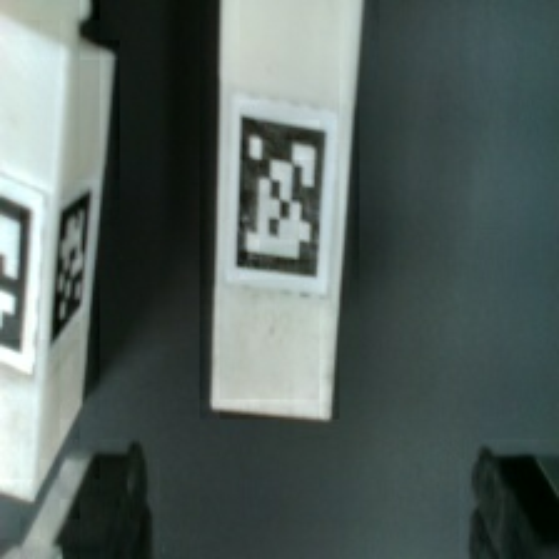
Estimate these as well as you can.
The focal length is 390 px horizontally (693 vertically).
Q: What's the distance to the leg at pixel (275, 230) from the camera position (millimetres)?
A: Approximately 94 mm
